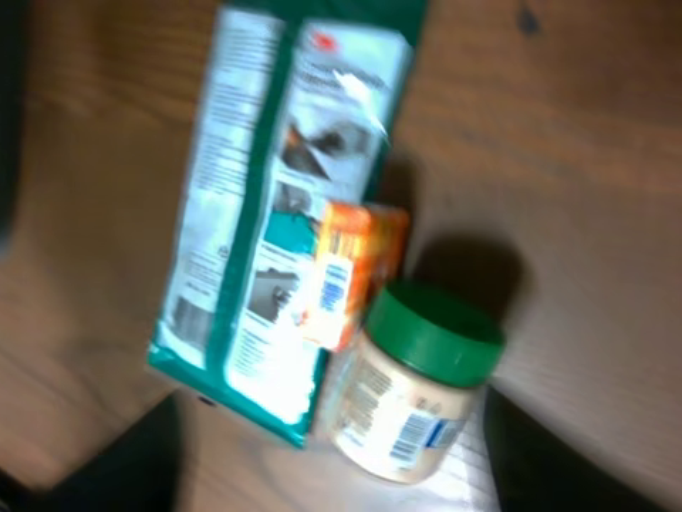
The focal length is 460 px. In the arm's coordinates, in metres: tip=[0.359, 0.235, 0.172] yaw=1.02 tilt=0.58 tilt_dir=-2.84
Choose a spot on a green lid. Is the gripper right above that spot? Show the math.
Green lid: pixel (431, 332)
Going straight down, the gripper lands at: (446, 315)
Gap right in the picture ≈ -0.004 m
Gap up in the picture ≈ -0.005 m
Picture right, in the arm's axes = (cos(yaw), sin(yaw)) = (cos(1.02), sin(1.02)) = (0.523, 0.852)
Picture up, in the arm's axes = (-sin(yaw), cos(yaw)) = (-0.852, 0.523)
Move = gap right × picture right + gap up × picture up = -0.004 × (0.523, 0.852) + (-0.005) × (-0.852, 0.523) = (0.002, -0.006) m
New position = tip + move = (0.359, 0.235) + (0.002, -0.006) = (0.361, 0.229) m
Length of the move = √(0.002² + (-0.006)²) = 0.006 m
Lined up (within 0.02 m)? 0.006 < 0.02, so yes
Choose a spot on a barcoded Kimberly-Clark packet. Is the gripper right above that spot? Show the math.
Barcoded Kimberly-Clark packet: pixel (311, 57)
Going straight down, the gripper lands at: (446, 315)
Gap right in the picture ≈ -0.086 m
Gap up in the picture ≈ 0.138 m
Picture right, in the arm's axes = (cos(yaw), sin(yaw)) = (cos(1.02), sin(1.02)) = (0.523, 0.852)
Picture up, in the arm's axes = (-sin(yaw), cos(yaw)) = (-0.852, 0.523)
Move = gap right × picture right + gap up × picture up = -0.086 × (0.523, 0.852) + 0.138 × (-0.852, 0.523) = (-0.163, -0.001) m
New position = tip + move = (0.359, 0.235) + (-0.163, -0.001) = (0.196, 0.234) m
Length of the move = √((-0.163)² + (-0.001)²) = 0.163 m
Lined up (within 0.02 m)? 0.163 ≥ 0.02, so no
